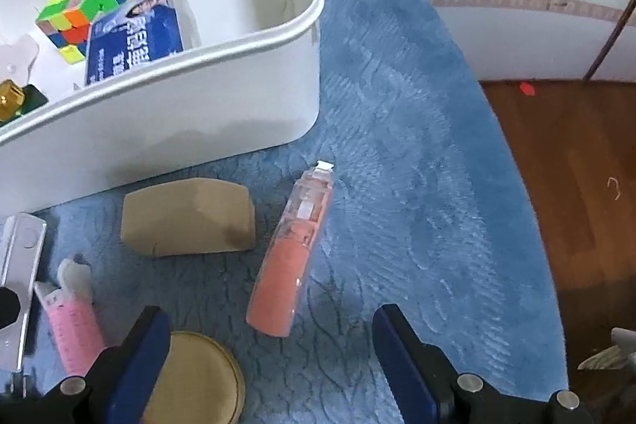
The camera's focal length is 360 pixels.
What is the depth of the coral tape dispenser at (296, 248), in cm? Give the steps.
True size ≈ 1.4 cm
Edge pixels: (271, 240), (311, 253)
Apparent size = sqrt((311 - 271)^2 + (253 - 240)^2) = 42 px
Distance from the camera = focal length * true size / apparent size = 360 * 1.4 / 42 = 12.0 cm
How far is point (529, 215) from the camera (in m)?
0.151
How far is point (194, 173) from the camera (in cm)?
19.1
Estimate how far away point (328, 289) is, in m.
0.159
